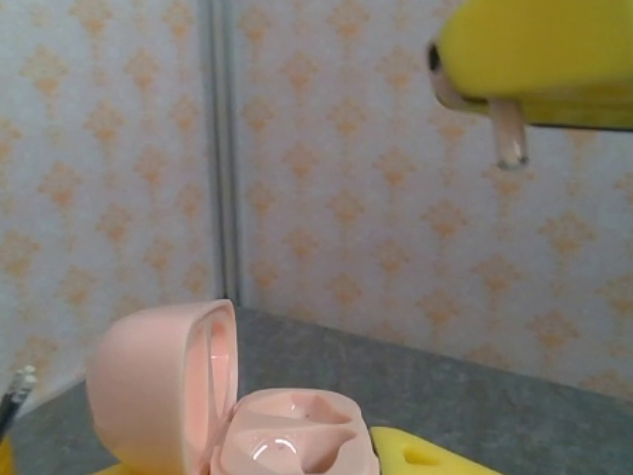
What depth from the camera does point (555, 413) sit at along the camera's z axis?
586 mm

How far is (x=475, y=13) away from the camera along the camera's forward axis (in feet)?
0.36

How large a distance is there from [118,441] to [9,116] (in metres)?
0.59

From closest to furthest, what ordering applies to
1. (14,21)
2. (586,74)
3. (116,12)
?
(586,74)
(14,21)
(116,12)

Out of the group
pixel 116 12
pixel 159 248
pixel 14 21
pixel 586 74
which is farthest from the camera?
pixel 159 248

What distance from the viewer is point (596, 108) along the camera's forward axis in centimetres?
12.9

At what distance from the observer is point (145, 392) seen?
6.0 centimetres

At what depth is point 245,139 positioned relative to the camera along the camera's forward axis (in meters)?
0.84

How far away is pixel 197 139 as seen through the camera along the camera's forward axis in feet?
2.68

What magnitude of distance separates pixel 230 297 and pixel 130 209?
245 mm

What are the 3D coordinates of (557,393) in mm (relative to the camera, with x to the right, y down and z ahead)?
(265, 172, 622)

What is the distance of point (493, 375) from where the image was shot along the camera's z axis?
2.155 ft

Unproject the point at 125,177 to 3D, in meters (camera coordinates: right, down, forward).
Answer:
(-0.246, -0.076, 0.704)

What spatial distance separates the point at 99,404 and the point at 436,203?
687 mm

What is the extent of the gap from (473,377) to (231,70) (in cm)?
53.1

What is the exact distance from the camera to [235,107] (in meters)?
0.83

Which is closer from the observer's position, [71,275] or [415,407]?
[415,407]

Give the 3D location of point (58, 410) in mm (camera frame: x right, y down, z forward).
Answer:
(-278, 186, 577)

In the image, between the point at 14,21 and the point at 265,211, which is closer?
the point at 14,21

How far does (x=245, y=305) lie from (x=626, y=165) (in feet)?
1.89

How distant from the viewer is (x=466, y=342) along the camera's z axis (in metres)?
0.75

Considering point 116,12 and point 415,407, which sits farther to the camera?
point 116,12

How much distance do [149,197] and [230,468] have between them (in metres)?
0.72
